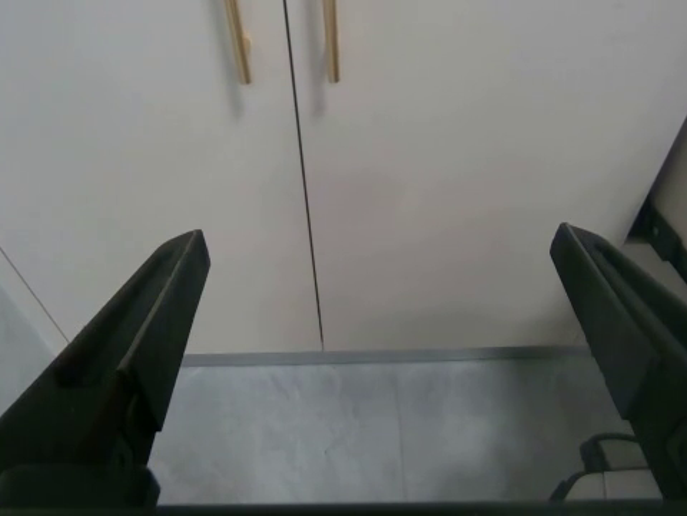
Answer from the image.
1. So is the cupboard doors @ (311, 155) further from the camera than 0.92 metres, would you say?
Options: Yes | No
No
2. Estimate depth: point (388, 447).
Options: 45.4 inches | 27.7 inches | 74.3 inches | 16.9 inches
27.7 inches
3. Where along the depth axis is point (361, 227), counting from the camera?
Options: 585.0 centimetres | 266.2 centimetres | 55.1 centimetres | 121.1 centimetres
55.1 centimetres
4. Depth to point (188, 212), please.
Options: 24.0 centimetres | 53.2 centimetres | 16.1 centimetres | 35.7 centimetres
53.2 centimetres
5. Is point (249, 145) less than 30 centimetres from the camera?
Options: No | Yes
No
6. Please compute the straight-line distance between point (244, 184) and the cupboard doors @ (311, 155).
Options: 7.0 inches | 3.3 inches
3.3 inches
